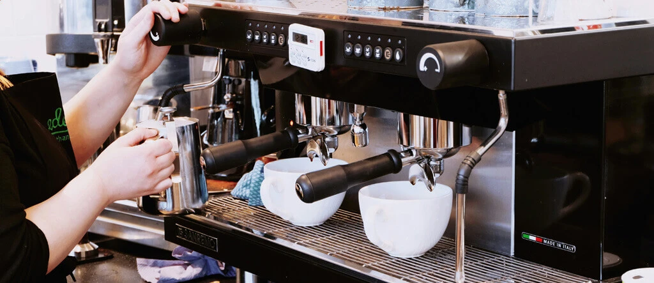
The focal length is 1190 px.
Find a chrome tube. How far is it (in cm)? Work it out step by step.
Pixel: (499, 125)
Edge pixels: (483, 154), (506, 92)
Size in pixels = √((506 − 483)² + (154 − 92)²) = 66 px
Actual size ≈ 6.8 cm
Distance from the camera = focal length × actual size / size in pixels = 1190 × 6.8 / 66 = 122.6 cm
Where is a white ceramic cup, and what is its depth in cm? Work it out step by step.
Pixel: (405, 216)
Edge pixels: (361, 215), (449, 217)
Size in pixels = √((449 − 361)² + (217 − 215)²) = 88 px
Actual size ≈ 10.3 cm
Distance from the camera = focal length × actual size / size in pixels = 1190 × 10.3 / 88 = 139.3 cm
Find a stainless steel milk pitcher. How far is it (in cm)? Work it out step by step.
Pixel: (184, 167)
Edge pixels: (173, 107), (179, 214)
Size in pixels = √((179 − 173)² + (214 − 107)²) = 107 px
Actual size ≈ 14.0 cm
Distance from the camera = focal length × actual size / size in pixels = 1190 × 14.0 / 107 = 155.7 cm
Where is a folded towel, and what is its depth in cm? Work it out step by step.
Pixel: (250, 186)
Edge pixels: (248, 204), (260, 160)
Size in pixels = √((260 − 248)² + (204 − 160)²) = 46 px
Actual size ≈ 6.2 cm
Distance from the camera = focal length × actual size / size in pixels = 1190 × 6.2 / 46 = 160.4 cm
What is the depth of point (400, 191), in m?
1.462
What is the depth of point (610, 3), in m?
1.232
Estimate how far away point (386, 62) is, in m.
1.235
